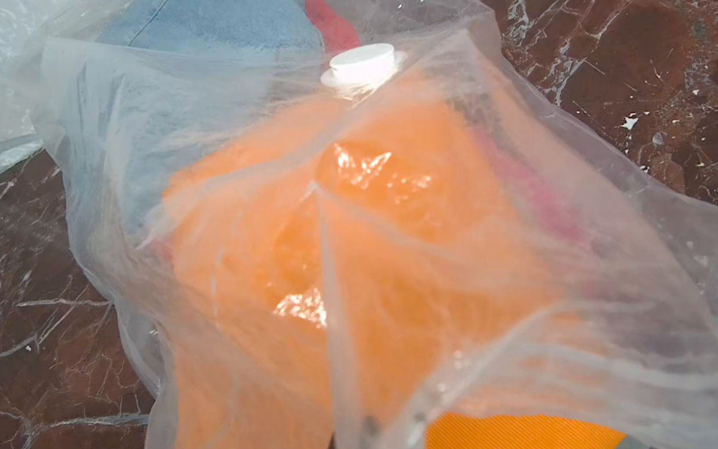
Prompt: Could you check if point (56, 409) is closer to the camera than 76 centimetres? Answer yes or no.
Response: yes

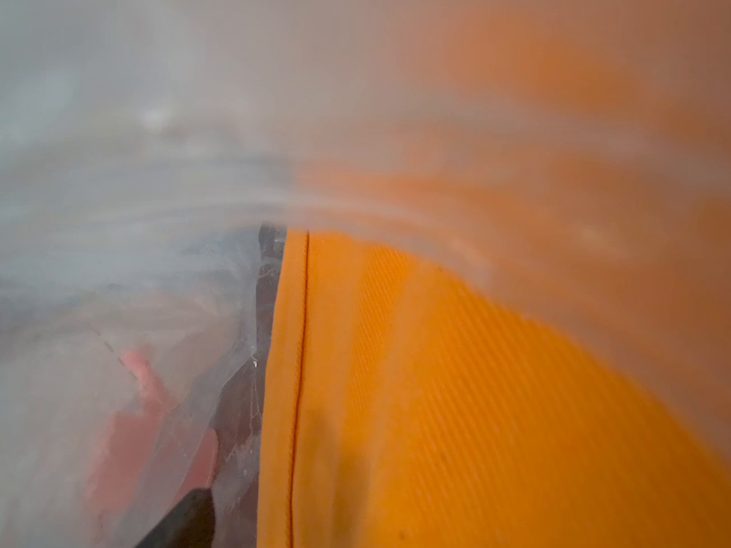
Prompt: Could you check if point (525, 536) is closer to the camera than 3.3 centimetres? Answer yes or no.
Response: no

